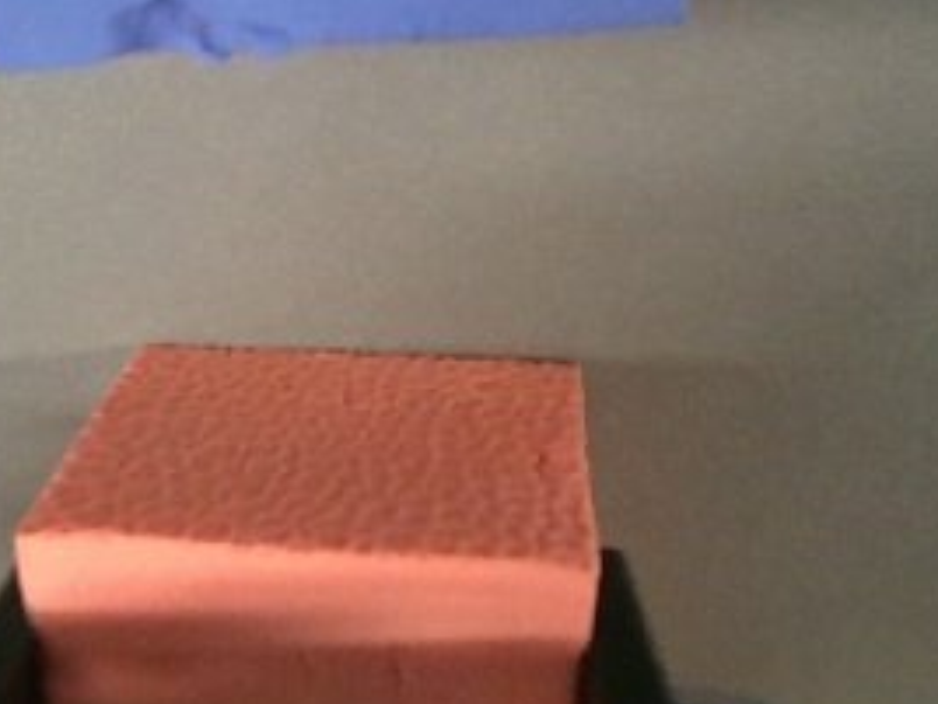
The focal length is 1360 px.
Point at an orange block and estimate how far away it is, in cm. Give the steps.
Pixel: (309, 572)
Endpoints: (50, 661), (575, 661)
Span in the image = 575 − 50 = 525 px
Real span ≈ 5.3 cm
Depth = focal length × real span ÷ span in the image = 1360 × 5.3 ÷ 525 = 13.7 cm
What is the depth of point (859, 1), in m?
0.171
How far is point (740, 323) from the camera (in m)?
0.181
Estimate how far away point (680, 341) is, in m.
0.182
